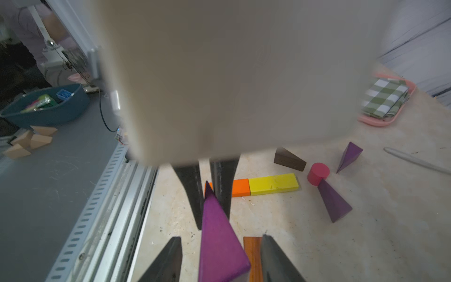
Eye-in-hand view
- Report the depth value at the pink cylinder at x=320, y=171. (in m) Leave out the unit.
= 0.280
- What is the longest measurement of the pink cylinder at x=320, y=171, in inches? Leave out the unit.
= 1.6
